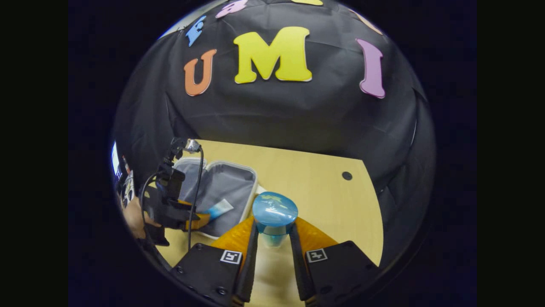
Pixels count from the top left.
Looking through the camera, point (185,78) is about 51 cm away.
Going straight from the table at (315,179) to the blue lid at (274,211) covers 44 cm.
The distance from point (185,78) to point (214,262) is 87 cm.
The depth of point (285,185) is 50 cm.
